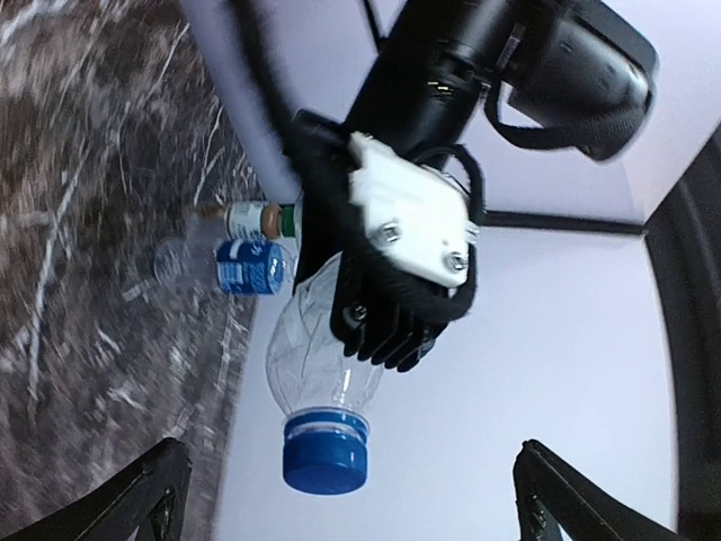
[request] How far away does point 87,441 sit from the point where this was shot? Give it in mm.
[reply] Roughly 317 millimeters.
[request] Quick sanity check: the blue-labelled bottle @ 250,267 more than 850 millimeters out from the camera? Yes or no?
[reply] No
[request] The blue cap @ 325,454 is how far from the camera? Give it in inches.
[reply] About 4.5 inches.
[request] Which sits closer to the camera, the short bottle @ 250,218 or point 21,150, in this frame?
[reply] That would be point 21,150.
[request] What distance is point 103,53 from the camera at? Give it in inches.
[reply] Around 12.0 inches.
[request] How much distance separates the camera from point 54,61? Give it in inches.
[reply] Somewhere near 9.7 inches.
